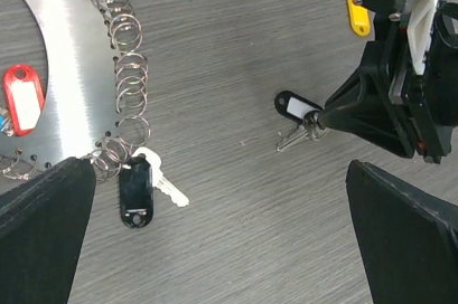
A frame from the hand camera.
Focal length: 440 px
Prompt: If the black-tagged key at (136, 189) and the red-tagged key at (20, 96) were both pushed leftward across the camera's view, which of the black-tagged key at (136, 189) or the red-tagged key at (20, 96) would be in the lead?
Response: the red-tagged key

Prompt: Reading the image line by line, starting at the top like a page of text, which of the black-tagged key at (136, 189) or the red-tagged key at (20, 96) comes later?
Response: the black-tagged key

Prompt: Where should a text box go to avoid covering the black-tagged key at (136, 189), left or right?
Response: right

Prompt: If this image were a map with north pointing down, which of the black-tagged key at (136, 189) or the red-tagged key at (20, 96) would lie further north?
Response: the black-tagged key

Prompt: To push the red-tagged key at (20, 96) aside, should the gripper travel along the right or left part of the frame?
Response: left

